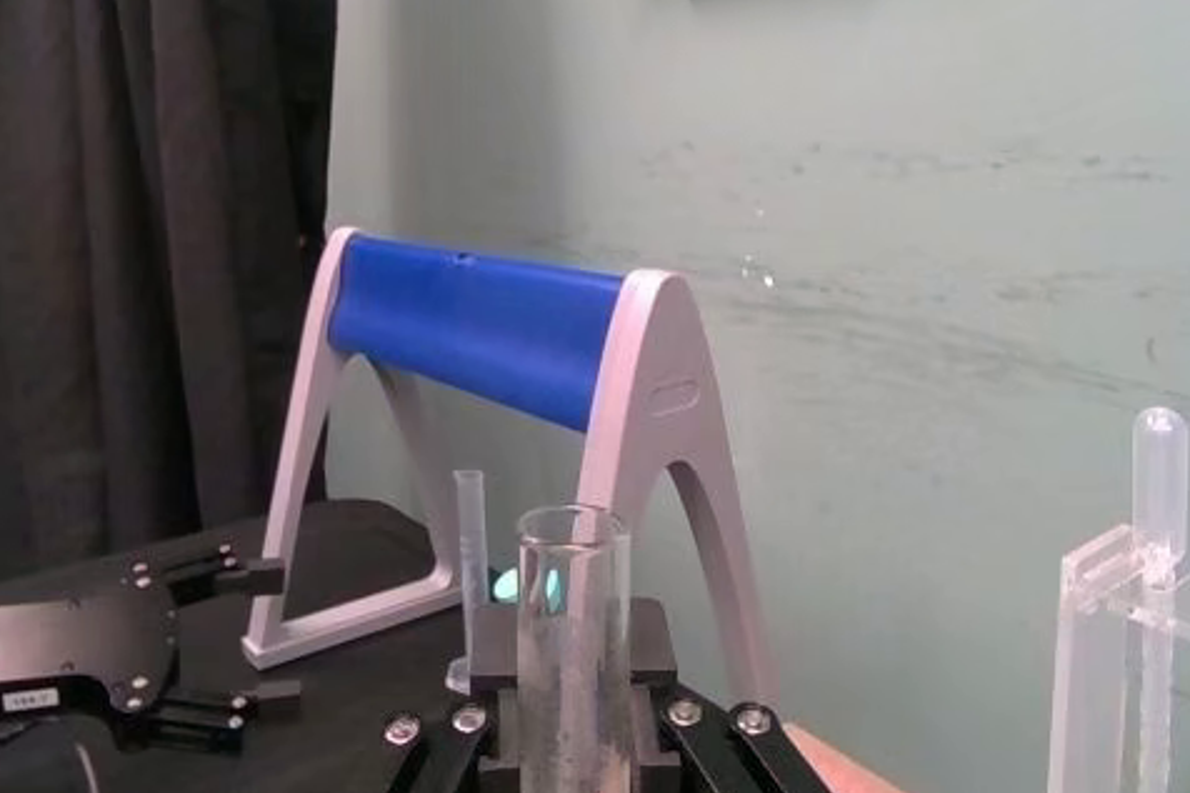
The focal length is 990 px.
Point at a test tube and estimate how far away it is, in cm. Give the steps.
Location: (576, 696)
Opposite edges: (518, 669), (628, 669)
Size in pixels = 628 − 518 = 110 px
Real size ≈ 1.7 cm
Depth = focal length × real size / size in pixels = 990 × 1.7 / 110 = 15.3 cm
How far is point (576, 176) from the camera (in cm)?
103.8
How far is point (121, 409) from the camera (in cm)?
107.1
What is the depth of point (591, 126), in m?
1.01
